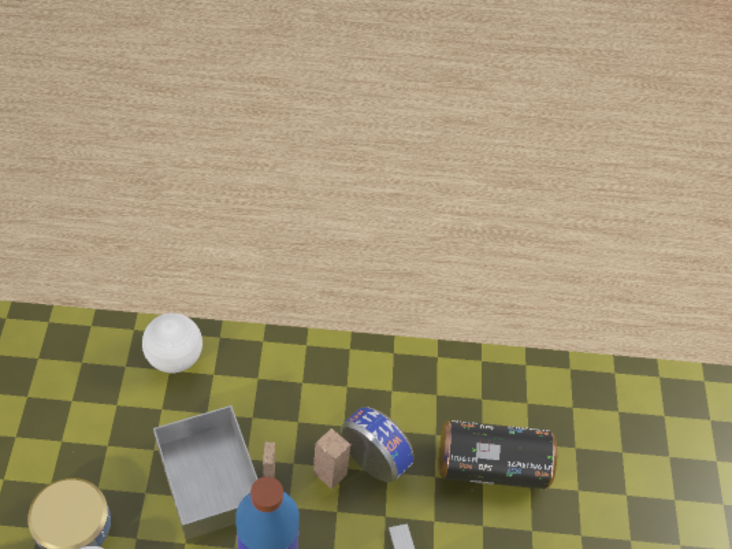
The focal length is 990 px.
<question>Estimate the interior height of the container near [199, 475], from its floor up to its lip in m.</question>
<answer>0.040</answer>
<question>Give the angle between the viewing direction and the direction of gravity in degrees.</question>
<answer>37</answer>
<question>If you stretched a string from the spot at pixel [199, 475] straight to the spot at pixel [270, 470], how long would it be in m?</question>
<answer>0.096</answer>
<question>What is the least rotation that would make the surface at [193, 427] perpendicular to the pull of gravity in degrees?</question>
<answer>89</answer>
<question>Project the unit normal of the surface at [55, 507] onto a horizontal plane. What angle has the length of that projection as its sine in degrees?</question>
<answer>0</answer>
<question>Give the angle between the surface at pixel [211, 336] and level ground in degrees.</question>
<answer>0</answer>
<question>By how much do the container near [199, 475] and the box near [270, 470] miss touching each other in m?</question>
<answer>0.008</answer>
